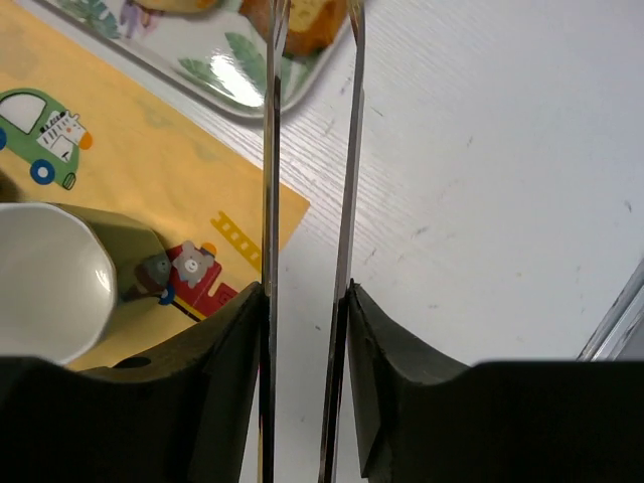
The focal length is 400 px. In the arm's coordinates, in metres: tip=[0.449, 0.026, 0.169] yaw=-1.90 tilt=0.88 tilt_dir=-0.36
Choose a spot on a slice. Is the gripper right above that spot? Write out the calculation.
Slice: at (314, 20)
Where the gripper would land: (307, 267)
Offset right in the picture ≈ 0.003 m
Offset up in the picture ≈ 0.169 m
Picture right, in the arm's axes = (cos(yaw), sin(yaw)) = (cos(-1.90), sin(-1.90)) = (-0.323, -0.946)
Picture up, in the arm's axes = (-sin(yaw), cos(yaw)) = (0.946, -0.323)
Move = offset right × picture right + offset up × picture up = 0.003 × (-0.323, -0.946) + 0.169 × (0.946, -0.323) = (0.159, -0.057) m
Target = tip + move = (0.449, 0.026) + (0.159, -0.057) = (0.608, -0.031) m
Length of the move = √(0.159² + (-0.057)²) = 0.169 m
Lined up (within 0.02 m)? 0.169 ≥ 0.02, so no
